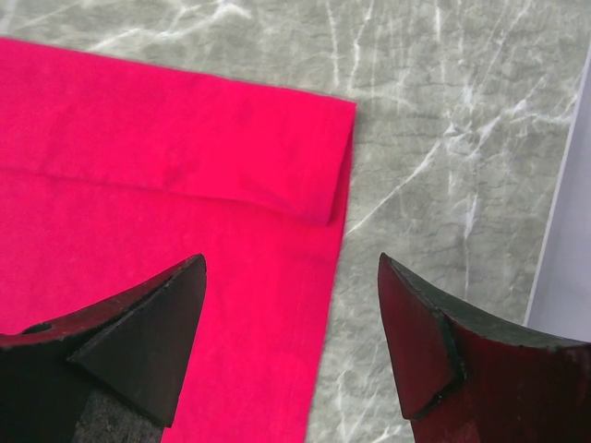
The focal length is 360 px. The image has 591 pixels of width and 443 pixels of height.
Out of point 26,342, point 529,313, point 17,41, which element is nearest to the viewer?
point 26,342

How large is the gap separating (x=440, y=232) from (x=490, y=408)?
0.207m

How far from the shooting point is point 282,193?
0.233 m

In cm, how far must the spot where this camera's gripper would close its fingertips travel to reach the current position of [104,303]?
7.1

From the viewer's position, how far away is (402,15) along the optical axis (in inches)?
9.60

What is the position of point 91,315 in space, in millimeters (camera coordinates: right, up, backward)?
(-50, -23, -85)

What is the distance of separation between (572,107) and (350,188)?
16.9cm

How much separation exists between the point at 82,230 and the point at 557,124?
33.6 cm

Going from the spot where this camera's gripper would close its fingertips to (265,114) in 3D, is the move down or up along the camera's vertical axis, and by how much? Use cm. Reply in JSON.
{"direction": "up", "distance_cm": 8.6}

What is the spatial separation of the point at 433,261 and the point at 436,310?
0.596 feet

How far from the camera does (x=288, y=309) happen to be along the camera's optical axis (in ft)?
0.821

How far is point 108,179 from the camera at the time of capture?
0.770 ft

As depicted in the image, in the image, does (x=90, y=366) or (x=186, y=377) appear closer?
(x=90, y=366)

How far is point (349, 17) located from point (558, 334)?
270 millimetres

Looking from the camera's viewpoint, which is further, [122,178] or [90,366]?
[122,178]

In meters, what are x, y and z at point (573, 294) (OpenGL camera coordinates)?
(0.198, -0.055, -0.262)

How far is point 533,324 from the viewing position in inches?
10.54

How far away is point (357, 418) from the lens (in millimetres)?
265

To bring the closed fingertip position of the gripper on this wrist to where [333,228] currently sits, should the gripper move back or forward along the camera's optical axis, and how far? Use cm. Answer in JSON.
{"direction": "forward", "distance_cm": 9.8}

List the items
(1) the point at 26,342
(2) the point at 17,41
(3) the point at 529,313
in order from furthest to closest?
(3) the point at 529,313
(2) the point at 17,41
(1) the point at 26,342

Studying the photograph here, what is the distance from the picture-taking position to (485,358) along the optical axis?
6.1cm

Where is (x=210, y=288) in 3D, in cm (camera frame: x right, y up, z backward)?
(-6.3, -4.7, -24.6)

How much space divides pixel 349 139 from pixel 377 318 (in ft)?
0.418

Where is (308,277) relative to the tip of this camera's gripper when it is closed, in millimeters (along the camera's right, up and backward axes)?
(10, -21, -100)

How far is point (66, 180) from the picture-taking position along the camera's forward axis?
0.773ft

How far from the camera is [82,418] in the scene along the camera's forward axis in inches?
2.76
